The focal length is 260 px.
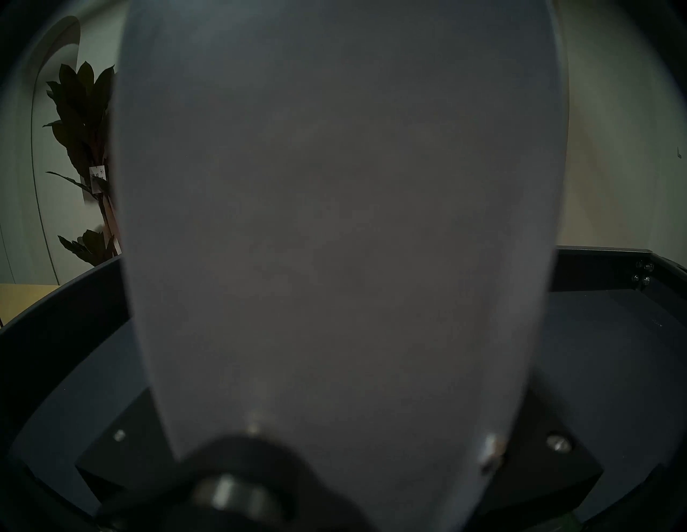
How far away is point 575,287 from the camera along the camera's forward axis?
0.885 feet

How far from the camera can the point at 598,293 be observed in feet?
0.865

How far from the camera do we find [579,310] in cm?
23.7

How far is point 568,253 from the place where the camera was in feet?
0.836

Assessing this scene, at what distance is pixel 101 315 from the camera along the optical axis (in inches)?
8.61

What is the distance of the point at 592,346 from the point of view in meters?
0.190

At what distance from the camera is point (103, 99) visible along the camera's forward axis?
2.865 feet

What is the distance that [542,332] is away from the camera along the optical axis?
215 millimetres

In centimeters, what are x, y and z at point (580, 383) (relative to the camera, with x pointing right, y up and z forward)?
(17.6, -8.6, 15.7)

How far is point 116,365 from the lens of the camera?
187 millimetres

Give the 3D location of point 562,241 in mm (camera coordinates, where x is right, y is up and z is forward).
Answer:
(1201, 136, 1250)

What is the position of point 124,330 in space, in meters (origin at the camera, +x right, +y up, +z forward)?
(-0.216, -0.064, 0.233)
